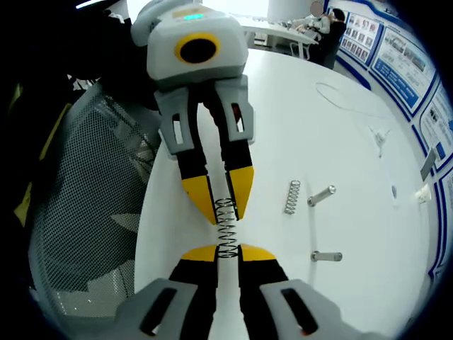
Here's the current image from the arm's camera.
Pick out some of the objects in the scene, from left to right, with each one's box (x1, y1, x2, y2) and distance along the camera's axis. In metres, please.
1. metal pin: [307, 185, 336, 207]; 0.197 m
2. metal pin: [311, 251, 343, 262]; 0.161 m

